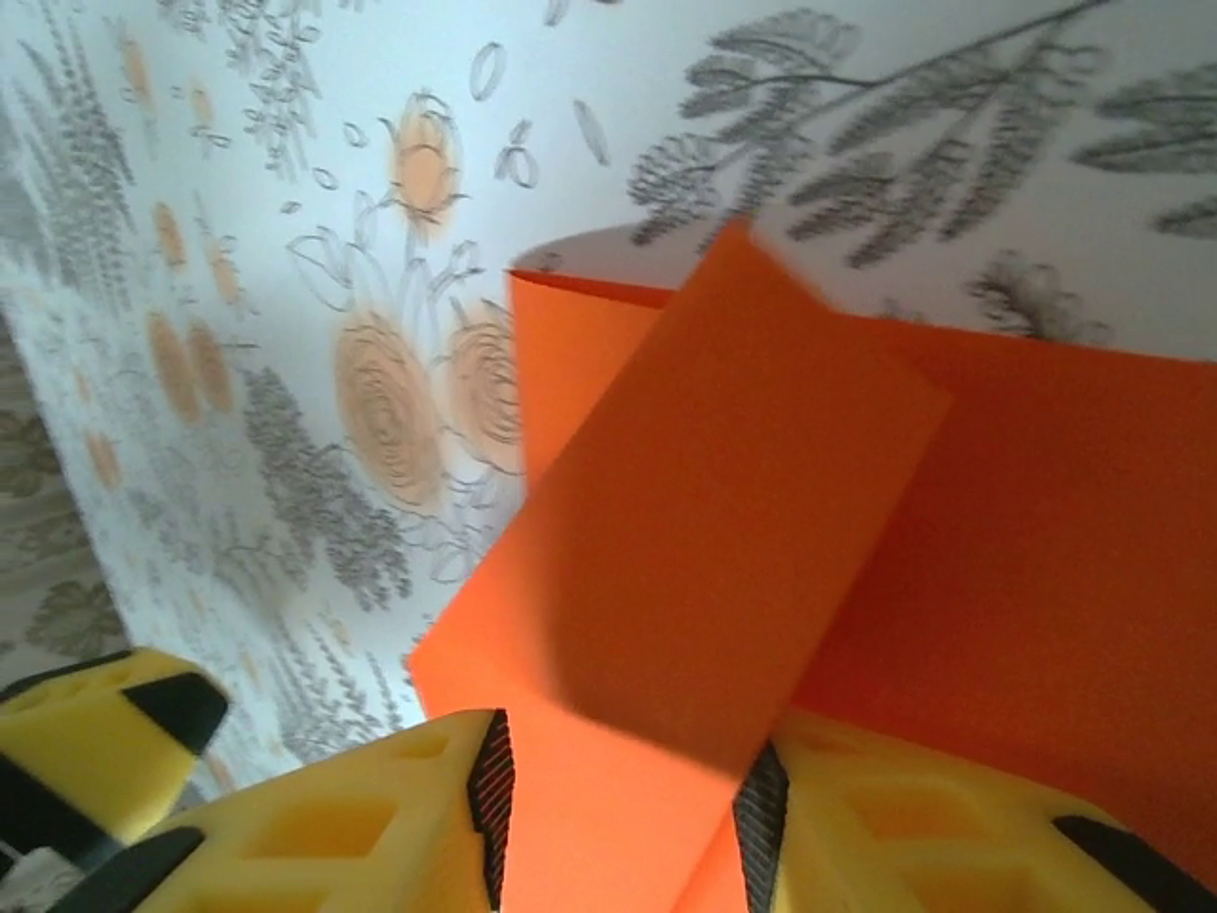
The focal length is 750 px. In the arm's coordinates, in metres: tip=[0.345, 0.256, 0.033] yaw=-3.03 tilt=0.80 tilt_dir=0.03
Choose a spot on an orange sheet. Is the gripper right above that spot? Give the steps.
Orange sheet: pixel (643, 619)
Going straight down, the gripper lands at: (623, 738)
Offset right in the picture ≈ 0.003 m
Offset up in the picture ≈ 0.020 m
Picture right, in the arm's axes = (cos(yaw), sin(yaw)) = (cos(-3.03), sin(-3.03)) = (-0.994, -0.111)
Picture up, in the arm's axes = (-sin(yaw), cos(yaw)) = (0.111, -0.994)
Move = offset right × picture right + offset up × picture up = 0.003 × (-0.994, -0.111) + 0.020 × (0.111, -0.994) = (-0.001, -0.020) m
Goal = tip + move = (0.345, 0.256) + (-0.001, -0.020) = (0.344, 0.236) m
Distance to move = √((-0.001)² + (-0.020)²) = 0.02002 m
Lined up (within 0.02 m)? 0.02002 ≥ 0.02, so no
